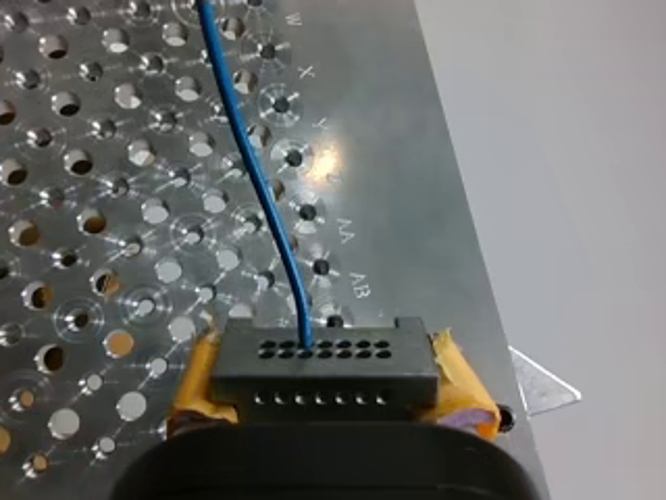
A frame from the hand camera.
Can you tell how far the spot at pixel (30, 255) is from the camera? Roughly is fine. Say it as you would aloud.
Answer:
Eight inches.
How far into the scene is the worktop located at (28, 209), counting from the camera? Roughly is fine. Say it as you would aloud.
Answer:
Eight inches.
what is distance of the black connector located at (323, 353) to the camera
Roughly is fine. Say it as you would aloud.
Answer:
Five inches.
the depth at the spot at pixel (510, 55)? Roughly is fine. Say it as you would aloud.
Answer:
Ten inches.
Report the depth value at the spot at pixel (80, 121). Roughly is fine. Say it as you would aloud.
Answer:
Eight inches.
